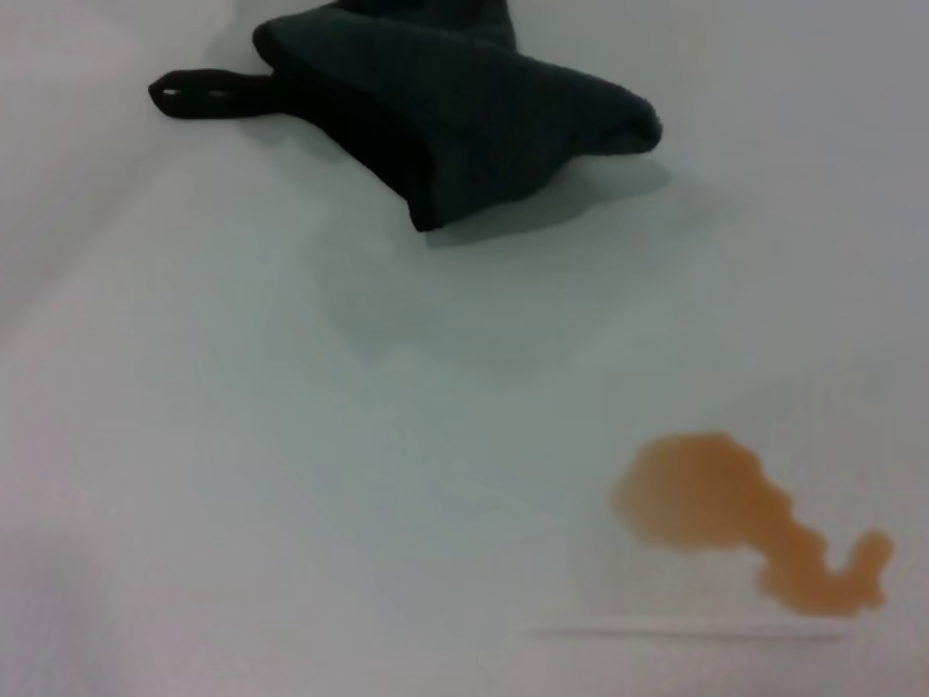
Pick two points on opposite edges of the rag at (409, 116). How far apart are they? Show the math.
Physical size ≈ 16.3 cm
Edges: (170, 116), (658, 116)
Size in the image = 658 - 170 = 488 px
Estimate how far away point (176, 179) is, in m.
0.289
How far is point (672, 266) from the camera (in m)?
0.270
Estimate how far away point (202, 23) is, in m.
0.322
